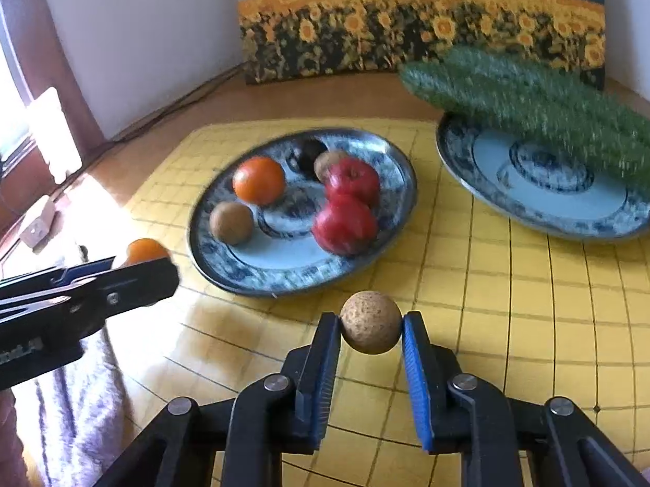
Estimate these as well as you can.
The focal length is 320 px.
the tan round fruit at (370, 316) span across: 1 in
the tan round fruit at (370, 316) depth estimate: 5 in
spatial distance the tan round fruit at (370, 316) to the brown round fruit at (329, 158): 5 in
